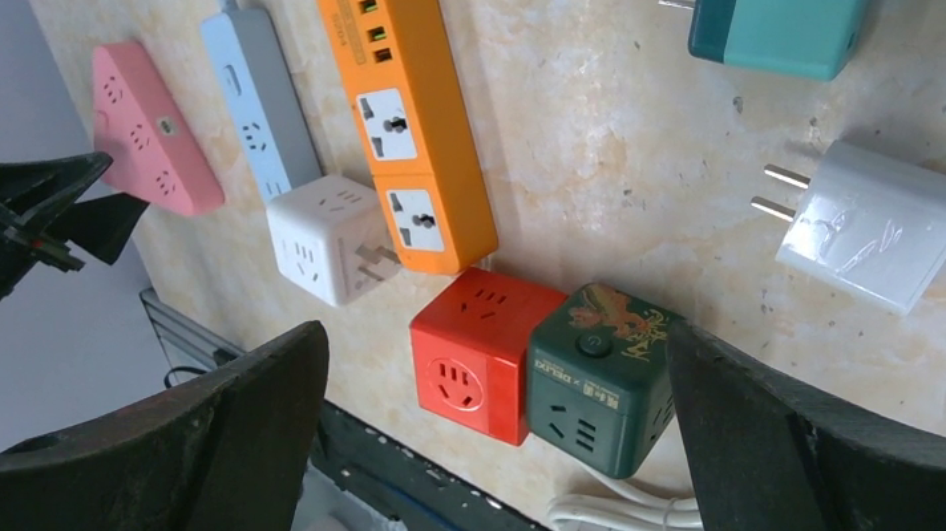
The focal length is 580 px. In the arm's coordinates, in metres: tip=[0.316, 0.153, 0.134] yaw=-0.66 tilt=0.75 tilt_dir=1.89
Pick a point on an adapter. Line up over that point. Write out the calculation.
Adapter: pixel (882, 217)
Spot straight below the gripper: (681, 194)
Error right in the image ≈ 0.071 m
Error up in the image ≈ 0.019 m (measured parallel to the ground, though from here the point appears below the landing spot)
Image right, in the arm's axes = (cos(yaw), sin(yaw)) = (cos(-0.66), sin(-0.66)) = (0.790, -0.613)
Image up, in the arm's axes = (-sin(yaw), cos(yaw)) = (0.613, 0.790)
Move = error right · image right + error up · image up = 0.071 · (0.790, -0.613) + 0.019 · (0.613, 0.790) = (0.068, -0.029) m
Target = tip + move = (0.316, 0.153) + (0.068, -0.029) = (0.384, 0.124) m
Distance to move = √(0.068² + (-0.029)²) = 0.074 m
Lined up before the move (within 0.02 m)? 0.074 ≥ 0.02, so no
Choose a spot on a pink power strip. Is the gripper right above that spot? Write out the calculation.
Pink power strip: pixel (158, 170)
Spot straight below the gripper: (681, 194)
Error right in the image ≈ -0.435 m
Error up in the image ≈ -0.077 m (measured parallel to the ground, though from here the point appears above the landing spot)
Image right, in the arm's axes = (cos(yaw), sin(yaw)) = (cos(-0.66), sin(-0.66)) = (0.790, -0.613)
Image up, in the arm's axes = (-sin(yaw), cos(yaw)) = (0.613, 0.790)
Move = error right · image right + error up · image up = -0.435 · (0.790, -0.613) + (-0.077) · (0.613, 0.790) = (-0.391, 0.206) m
Target = tip + move = (0.316, 0.153) + (-0.391, 0.206) = (-0.075, 0.359) m
Distance to move = √((-0.391)² + 0.206²) = 0.442 m
Lined up (within 0.02 m)? 0.442 ≥ 0.02, so no
